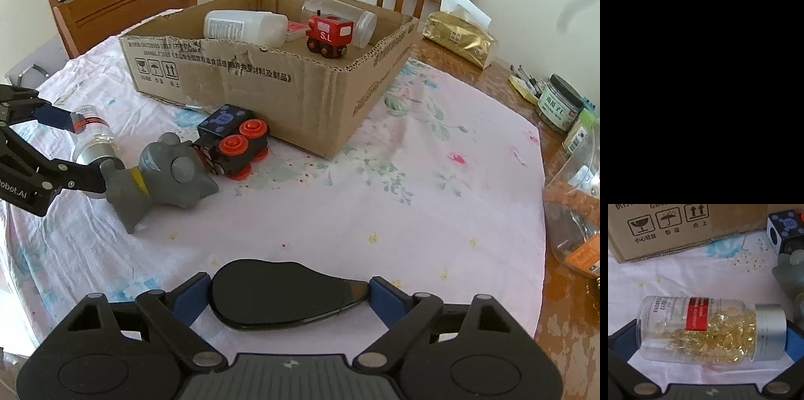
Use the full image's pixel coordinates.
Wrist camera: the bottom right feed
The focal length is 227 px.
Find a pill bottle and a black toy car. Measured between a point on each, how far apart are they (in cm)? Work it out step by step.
Pill bottle: at (710, 332), depth: about 12.3 cm
Black toy car: at (798, 232), depth: about 19.1 cm
Difference in the image plane: about 10.4 cm
Depth difference = 19.1 - 12.3 = 6.8 cm
Straight-line distance = sqrt(difference in the image plane^2 + depth difference^2) = sqrt(10.4^2 + 6.8^2) = 12.4 cm
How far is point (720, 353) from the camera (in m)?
0.123
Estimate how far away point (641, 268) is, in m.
0.208
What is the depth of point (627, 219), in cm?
17.1
